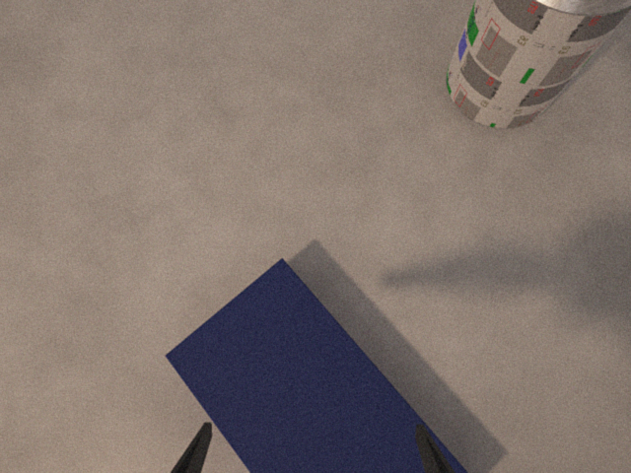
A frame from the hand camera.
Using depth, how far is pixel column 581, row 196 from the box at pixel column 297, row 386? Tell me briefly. ~0.22 m
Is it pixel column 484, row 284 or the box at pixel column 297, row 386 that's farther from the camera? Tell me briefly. Pixel column 484, row 284 is the more distant one.
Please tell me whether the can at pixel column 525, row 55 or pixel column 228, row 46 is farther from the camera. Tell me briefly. The farther one is pixel column 228, row 46.
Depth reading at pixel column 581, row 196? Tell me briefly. I'd say 0.28 m.
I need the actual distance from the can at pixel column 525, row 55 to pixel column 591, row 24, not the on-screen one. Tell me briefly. It's about 0.03 m.
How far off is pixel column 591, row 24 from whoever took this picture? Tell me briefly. 0.20 m or so.
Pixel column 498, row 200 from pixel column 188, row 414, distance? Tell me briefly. Best guess: 0.24 m.
